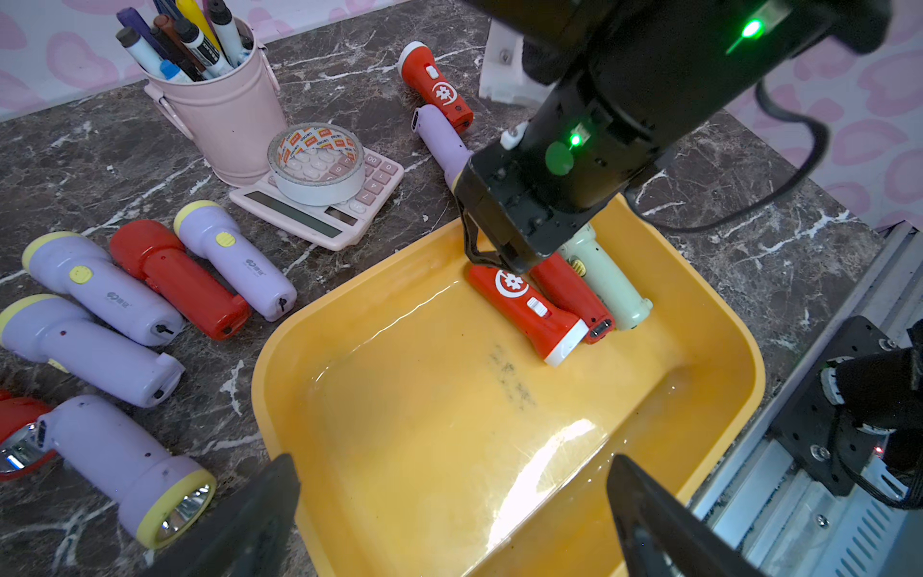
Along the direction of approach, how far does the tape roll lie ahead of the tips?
About 322 mm
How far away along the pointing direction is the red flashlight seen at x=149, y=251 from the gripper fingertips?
About 197 mm
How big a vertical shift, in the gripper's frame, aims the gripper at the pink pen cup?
Up 87 mm
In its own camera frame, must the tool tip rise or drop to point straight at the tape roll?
Up
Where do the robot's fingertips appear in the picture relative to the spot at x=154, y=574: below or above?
Above
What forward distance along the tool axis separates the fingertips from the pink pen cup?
About 252 mm
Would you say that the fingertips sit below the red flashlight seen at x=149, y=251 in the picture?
Yes
